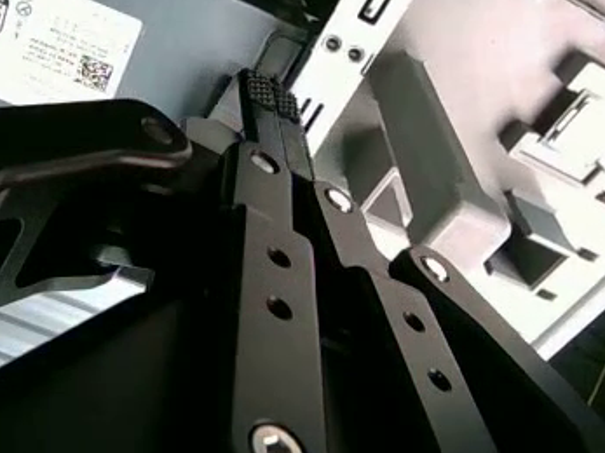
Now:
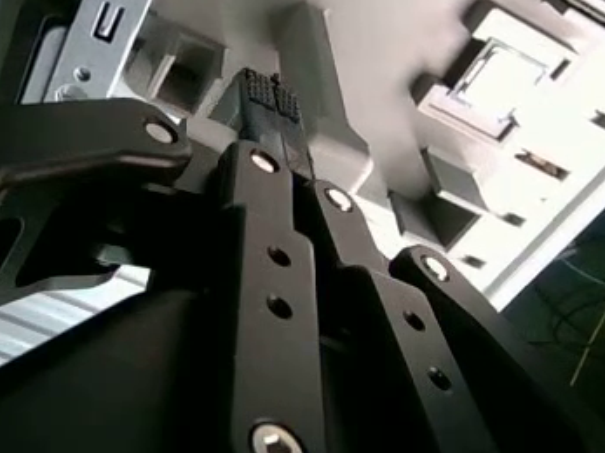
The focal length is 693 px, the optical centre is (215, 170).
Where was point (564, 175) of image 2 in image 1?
out of view
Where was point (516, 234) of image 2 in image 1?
[590, 269]
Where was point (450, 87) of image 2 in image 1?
[541, 135]
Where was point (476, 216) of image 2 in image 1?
[563, 257]
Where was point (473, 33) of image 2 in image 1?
[567, 85]
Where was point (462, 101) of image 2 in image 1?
[552, 148]
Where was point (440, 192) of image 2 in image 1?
[530, 235]
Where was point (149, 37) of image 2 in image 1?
hidden
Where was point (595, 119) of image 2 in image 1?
out of view
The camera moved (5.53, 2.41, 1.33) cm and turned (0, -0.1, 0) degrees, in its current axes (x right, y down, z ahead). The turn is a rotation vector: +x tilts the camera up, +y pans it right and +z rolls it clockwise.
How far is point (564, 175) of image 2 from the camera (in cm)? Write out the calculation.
Match in image 1: out of view, so can't triangulate
Depth by eye ≈ 41.6 cm
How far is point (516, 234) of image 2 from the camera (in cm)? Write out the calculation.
Match in image 1: (590, 269)
Lens distortion: small
Corrected for the turn = (590, 269) rotated by (0, 0.1, 0) degrees = (592, 269)
Shift in x = 592 - 516 = 76 px
Pixels from centre = 592 - 215 = 377 px
Depth = (focal length * move right - pixels from centre * move ahead) / shift = (693 * 5.53 - 377 * 1.33) / 76 = (3832.29 - 501.41) / 76 = 3330.88 / 76 = 43.8 cm
